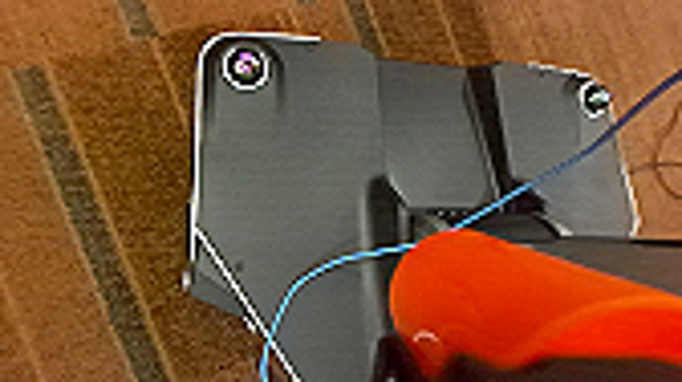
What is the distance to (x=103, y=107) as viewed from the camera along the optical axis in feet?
2.14

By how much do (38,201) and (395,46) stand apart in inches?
29.41

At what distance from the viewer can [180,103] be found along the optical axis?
2.251ft

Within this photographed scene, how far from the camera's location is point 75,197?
2.069ft

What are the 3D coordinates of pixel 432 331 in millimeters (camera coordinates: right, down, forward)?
(33, 51, 133)

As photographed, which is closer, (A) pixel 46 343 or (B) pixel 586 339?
(B) pixel 586 339

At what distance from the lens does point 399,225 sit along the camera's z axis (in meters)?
0.45

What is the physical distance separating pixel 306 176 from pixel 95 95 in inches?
18.55

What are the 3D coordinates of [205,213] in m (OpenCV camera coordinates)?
(-0.150, 0.025, 0.408)

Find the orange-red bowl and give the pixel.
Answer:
[509, 294]

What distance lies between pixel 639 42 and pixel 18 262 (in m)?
1.55

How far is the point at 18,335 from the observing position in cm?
59.5

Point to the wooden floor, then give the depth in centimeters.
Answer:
[91,205], 63.6 centimeters

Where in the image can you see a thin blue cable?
[334, 262]

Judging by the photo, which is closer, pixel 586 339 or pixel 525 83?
pixel 586 339

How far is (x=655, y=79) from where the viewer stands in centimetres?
105.8

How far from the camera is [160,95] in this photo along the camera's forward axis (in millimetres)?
678

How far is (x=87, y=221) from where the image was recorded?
63.2 centimetres

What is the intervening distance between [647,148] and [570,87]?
2.347 ft

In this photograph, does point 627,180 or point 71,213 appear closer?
point 627,180
